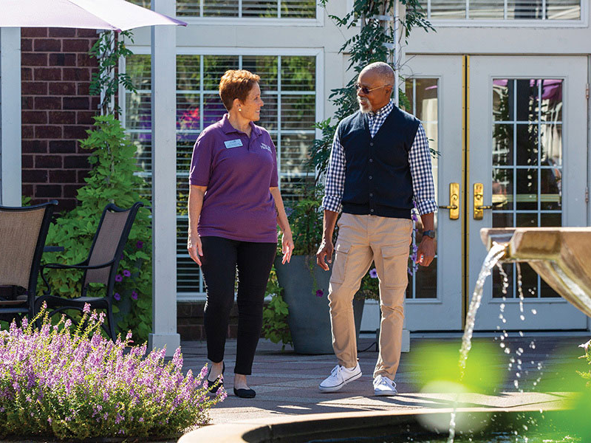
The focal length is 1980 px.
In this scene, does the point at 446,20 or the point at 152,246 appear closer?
the point at 152,246

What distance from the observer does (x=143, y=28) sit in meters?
15.2

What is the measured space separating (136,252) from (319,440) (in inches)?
355

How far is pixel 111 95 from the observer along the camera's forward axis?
48.5 ft

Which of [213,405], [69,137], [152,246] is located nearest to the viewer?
[213,405]

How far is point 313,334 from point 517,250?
30.1ft

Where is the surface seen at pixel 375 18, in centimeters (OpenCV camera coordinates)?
(55, -139, 1354)

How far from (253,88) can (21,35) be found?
19.7 feet

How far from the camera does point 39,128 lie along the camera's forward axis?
14.9 m

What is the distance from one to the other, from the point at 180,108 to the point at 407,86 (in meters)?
1.79

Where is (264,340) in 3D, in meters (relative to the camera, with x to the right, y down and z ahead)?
(-0.25, 0.97, 16.21)

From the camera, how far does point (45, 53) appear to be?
14.9 m

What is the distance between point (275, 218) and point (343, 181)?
1.96ft

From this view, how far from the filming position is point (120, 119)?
15.2 m

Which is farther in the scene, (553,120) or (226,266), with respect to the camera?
(553,120)

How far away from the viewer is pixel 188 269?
1539cm

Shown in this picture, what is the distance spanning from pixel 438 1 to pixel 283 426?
11.1 m

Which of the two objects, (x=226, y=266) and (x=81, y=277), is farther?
(x=81, y=277)

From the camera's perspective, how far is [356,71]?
45.5 ft

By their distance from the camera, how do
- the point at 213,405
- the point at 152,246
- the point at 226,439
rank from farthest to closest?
the point at 152,246
the point at 213,405
the point at 226,439

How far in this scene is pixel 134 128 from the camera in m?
15.3

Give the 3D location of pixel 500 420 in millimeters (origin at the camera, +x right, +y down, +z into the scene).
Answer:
(546, 530, 5262)

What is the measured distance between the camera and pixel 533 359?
1257 cm
